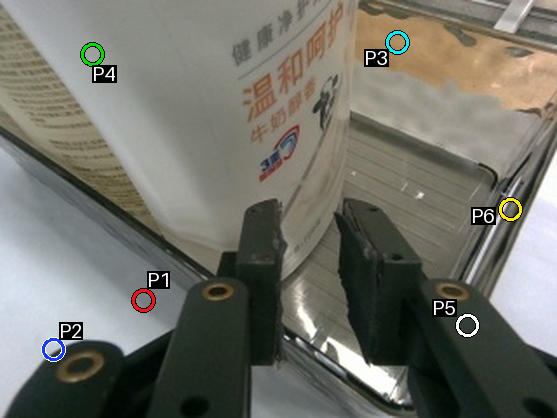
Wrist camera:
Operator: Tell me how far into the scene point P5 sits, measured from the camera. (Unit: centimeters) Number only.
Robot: 6.1
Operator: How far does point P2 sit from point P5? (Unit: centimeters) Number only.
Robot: 19.0
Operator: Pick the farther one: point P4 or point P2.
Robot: point P2
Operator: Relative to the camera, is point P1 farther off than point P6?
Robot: Yes
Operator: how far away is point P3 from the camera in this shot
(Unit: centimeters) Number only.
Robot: 18.8
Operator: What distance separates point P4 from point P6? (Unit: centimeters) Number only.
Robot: 12.3
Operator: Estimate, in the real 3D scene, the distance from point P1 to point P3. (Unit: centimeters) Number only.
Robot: 18.2
